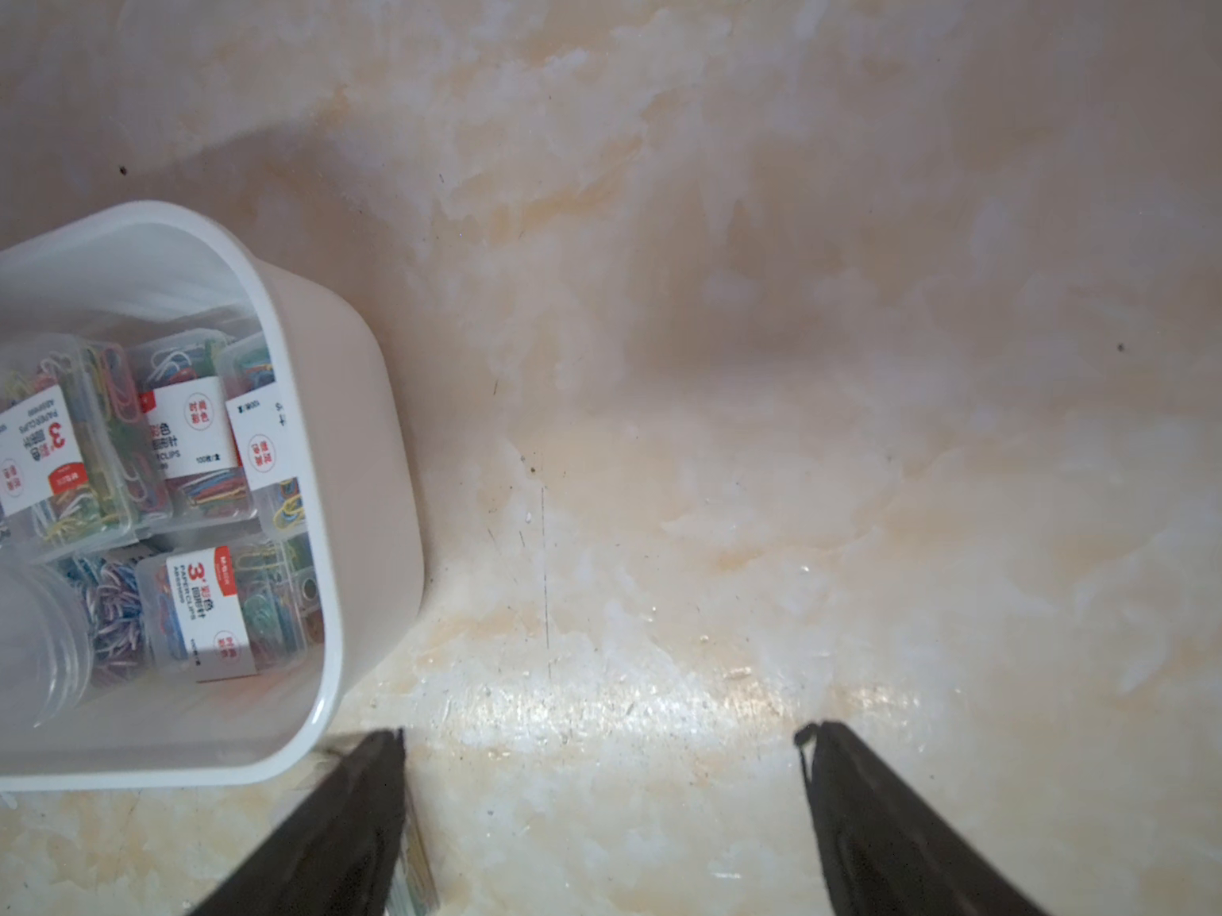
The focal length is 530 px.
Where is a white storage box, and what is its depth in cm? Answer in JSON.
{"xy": [143, 266], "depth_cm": 17.6}
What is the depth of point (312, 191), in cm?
21.5
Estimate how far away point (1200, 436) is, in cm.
15.4
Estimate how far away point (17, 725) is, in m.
0.203
